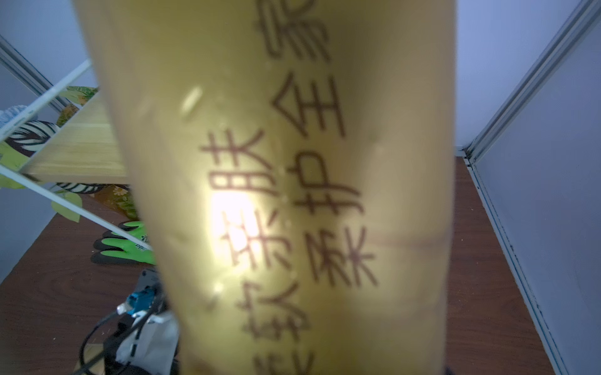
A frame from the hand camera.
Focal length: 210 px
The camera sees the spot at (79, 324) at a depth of 421 millimetres.
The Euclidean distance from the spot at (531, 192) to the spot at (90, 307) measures 987 millimetres.
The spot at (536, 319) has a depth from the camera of 415 millimetres.
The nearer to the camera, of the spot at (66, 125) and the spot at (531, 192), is the spot at (66, 125).
